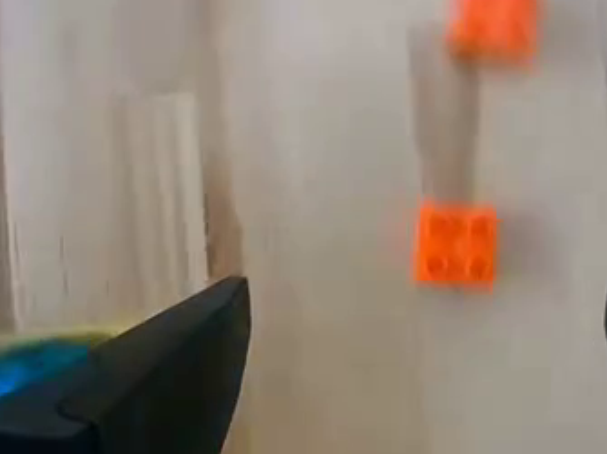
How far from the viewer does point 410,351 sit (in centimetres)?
25.7

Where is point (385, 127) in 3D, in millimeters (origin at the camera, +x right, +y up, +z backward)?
(37, 44, -257)

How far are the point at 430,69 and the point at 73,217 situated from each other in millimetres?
173

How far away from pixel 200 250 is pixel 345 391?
0.090 meters

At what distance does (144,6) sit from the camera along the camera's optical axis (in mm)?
272

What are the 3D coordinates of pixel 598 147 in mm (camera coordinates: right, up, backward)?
(130, 35, -243)

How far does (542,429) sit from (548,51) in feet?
0.550

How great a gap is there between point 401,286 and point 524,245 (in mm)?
57

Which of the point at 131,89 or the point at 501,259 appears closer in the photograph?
the point at 501,259

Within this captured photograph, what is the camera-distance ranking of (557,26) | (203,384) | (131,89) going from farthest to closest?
(131,89)
(557,26)
(203,384)

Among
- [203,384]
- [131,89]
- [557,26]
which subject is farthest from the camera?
[131,89]

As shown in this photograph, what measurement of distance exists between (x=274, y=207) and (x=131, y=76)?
0.088 metres

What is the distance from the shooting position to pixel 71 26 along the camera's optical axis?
0.277 m

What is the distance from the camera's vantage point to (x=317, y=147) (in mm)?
262

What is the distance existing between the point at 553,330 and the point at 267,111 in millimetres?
160

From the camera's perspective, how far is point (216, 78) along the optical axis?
26.8 centimetres

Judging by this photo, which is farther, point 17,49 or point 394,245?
point 17,49

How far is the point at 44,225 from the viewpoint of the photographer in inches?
11.02

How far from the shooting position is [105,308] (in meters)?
0.276

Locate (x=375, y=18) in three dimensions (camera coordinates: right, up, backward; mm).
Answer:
(33, 93, -257)

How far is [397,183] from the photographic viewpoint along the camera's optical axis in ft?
0.842

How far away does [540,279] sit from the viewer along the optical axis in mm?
248

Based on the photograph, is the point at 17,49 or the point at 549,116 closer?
the point at 549,116
